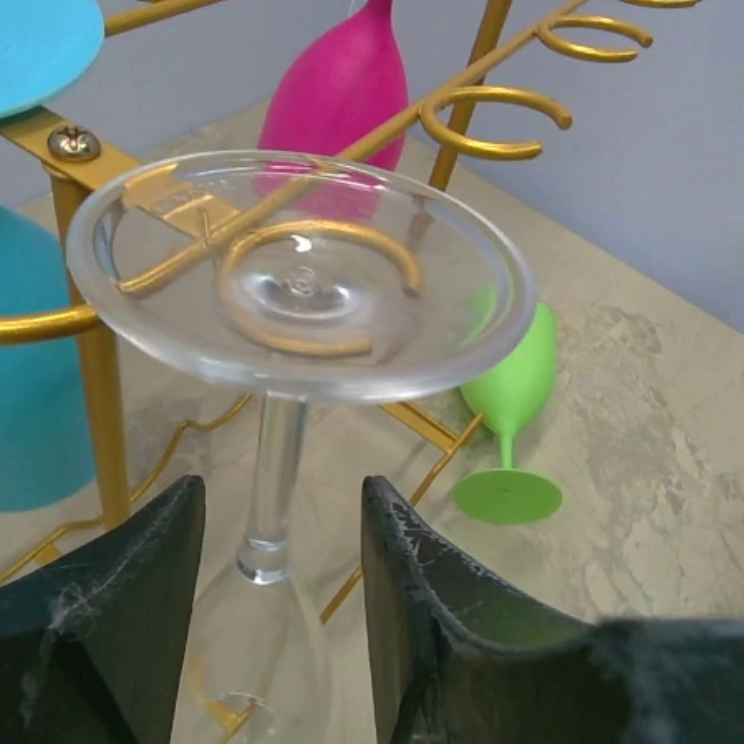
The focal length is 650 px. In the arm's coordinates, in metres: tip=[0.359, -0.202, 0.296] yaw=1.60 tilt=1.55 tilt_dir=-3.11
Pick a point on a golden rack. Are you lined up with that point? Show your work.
Golden rack: at (77, 171)
Going straight down, the gripper lands at: (284, 491)
Gap right in the image ≈ -0.048 m
Gap up in the image ≈ 0.031 m
Image right, in the arm's axes = (cos(yaw), sin(yaw)) = (cos(1.60), sin(1.60)) = (-0.029, 1.000)
Image up, in the arm's axes = (-sin(yaw), cos(yaw)) = (-1.000, -0.029)
Move = gap right × image right + gap up × image up = -0.048 × (-0.029, 1.000) + 0.031 × (-1.000, -0.029) = (-0.030, -0.049) m
New position = tip + move = (0.359, -0.202) + (-0.030, -0.049) = (0.329, -0.251) m
Distance to move = √((-0.030)² + (-0.049)²) = 0.057 m
Lined up (within 0.02 m)? 0.057 ≥ 0.02, so no
